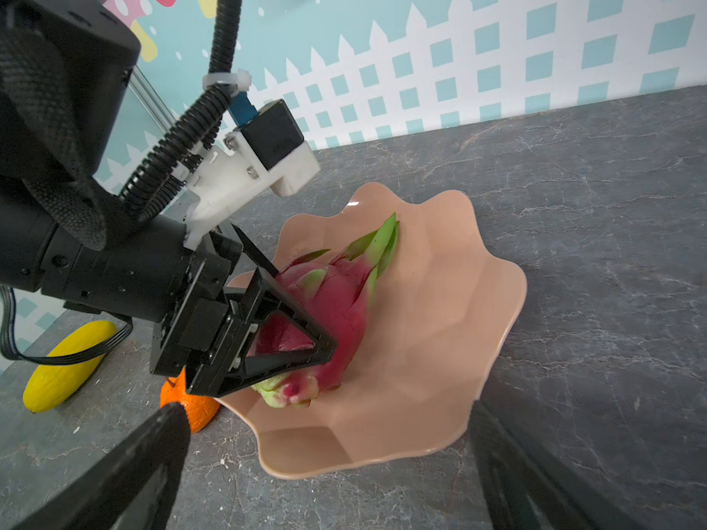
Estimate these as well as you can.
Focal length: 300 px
Q: If only the right half of the picture were kept, would the larger orange at x=201, y=407 be cropped out?
A: yes
Q: Would a robot be mistaken if it reported that the larger orange at x=201, y=407 appears right of the dragon fruit at x=331, y=288 in the camera image?
A: yes
Q: A horizontal line sweeps down the photo from the top edge. Which of the larger orange at x=201, y=407 or the dragon fruit at x=331, y=288 does it touch first?
A: the dragon fruit
